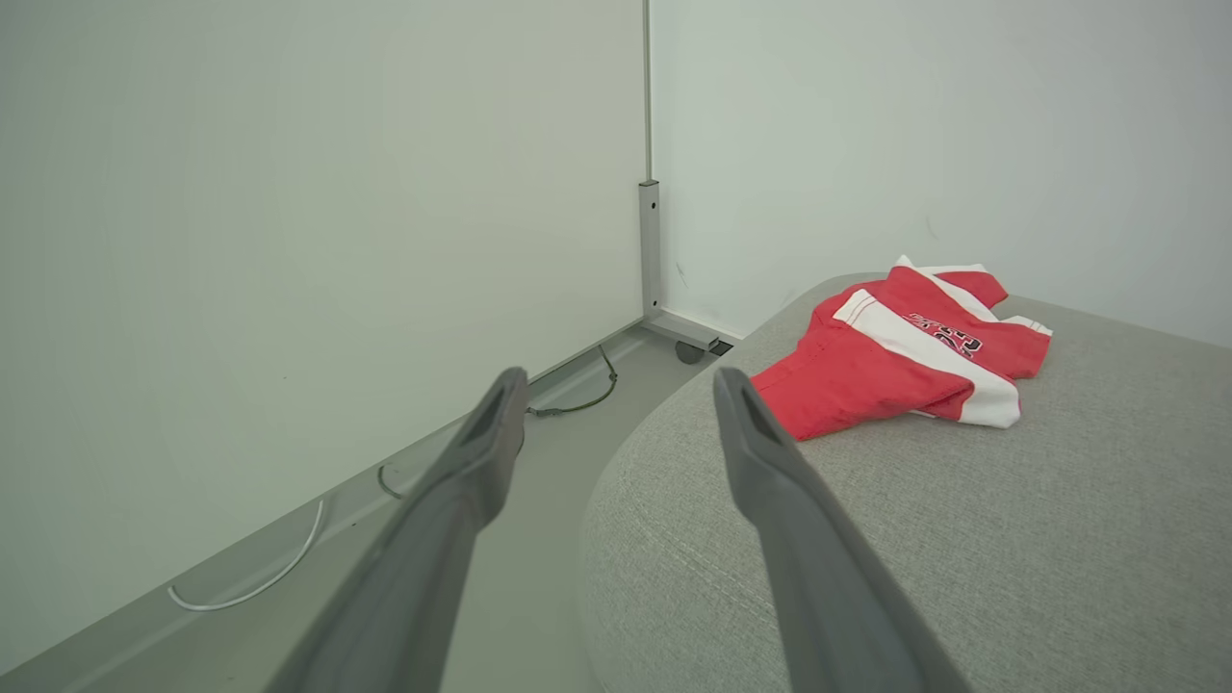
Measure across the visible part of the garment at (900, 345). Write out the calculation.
True span ≈ 19.9 cm
Endpoints: (795, 351), (1049, 337)
Span in the image = sqrt((1049 - 795)^2 + (351 - 337)^2) = 254 px
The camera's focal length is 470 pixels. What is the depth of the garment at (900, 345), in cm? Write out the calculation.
Distance = focal length * true span / span in the image = 470 * 19.9 / 254 = 36.8 cm
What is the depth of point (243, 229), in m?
0.497
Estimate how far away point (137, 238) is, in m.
0.435
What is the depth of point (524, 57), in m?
0.669
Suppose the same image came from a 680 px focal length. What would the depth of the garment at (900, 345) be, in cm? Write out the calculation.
Distance = focal length * true span / span in the image = 680 * 19.9 / 254 = 53.3 cm
